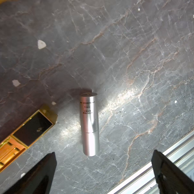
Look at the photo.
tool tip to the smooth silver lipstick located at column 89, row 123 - 49 millimeters
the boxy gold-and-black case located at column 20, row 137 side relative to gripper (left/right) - left
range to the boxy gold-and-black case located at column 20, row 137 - 114 millimeters
